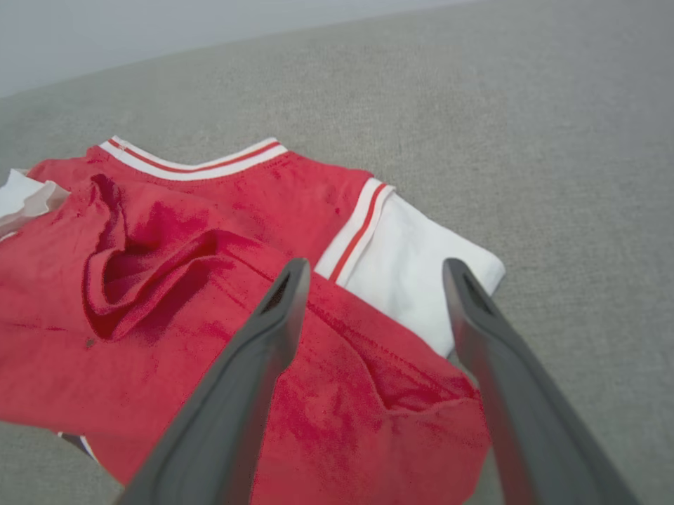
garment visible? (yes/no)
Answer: Yes
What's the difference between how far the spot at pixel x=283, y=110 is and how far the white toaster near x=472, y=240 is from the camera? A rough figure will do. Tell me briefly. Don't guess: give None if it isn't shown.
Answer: None
